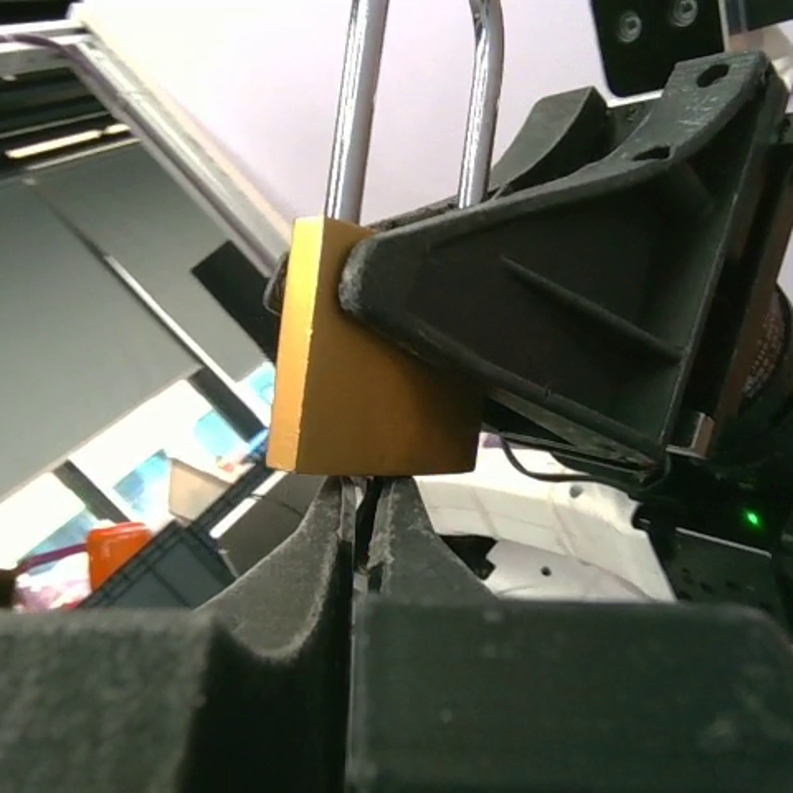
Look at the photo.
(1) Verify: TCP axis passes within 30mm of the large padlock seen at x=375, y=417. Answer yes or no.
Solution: Yes
